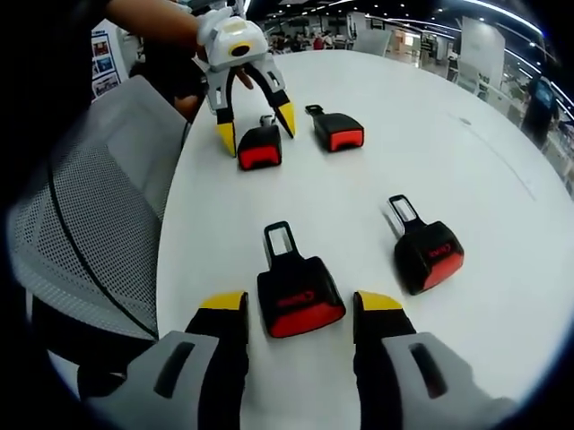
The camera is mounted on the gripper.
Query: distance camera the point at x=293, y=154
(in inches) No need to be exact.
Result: 10 in from the camera.
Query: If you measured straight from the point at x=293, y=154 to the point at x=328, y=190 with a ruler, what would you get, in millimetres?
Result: Roughly 83 mm in a straight line.
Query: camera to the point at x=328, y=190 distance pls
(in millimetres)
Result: 204 mm, roughly.
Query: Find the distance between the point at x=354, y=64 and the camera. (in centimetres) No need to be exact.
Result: 70 cm from the camera.
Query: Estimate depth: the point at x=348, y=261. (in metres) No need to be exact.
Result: It's 0.15 m away.
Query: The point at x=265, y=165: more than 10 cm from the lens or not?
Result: yes
